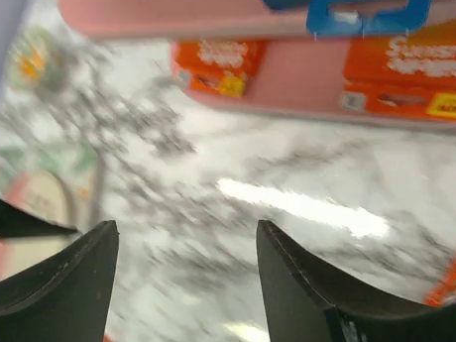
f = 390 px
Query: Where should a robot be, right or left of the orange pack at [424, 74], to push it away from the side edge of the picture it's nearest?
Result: Right
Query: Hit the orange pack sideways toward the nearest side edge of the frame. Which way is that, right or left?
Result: Right
